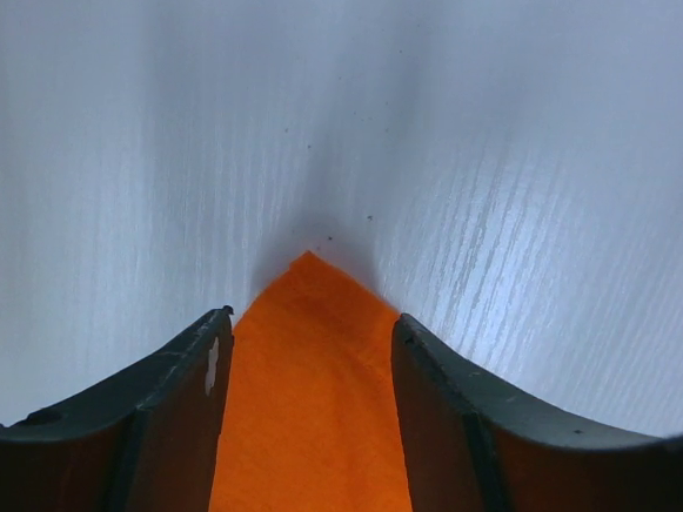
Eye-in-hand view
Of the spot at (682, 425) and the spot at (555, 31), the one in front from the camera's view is the spot at (555, 31).
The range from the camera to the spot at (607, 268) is 0.167 m.
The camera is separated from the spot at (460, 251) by 0.163 m.
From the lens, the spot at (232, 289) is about 0.163 m away.
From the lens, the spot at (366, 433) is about 0.182 m away.
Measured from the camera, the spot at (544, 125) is 0.151 m away.
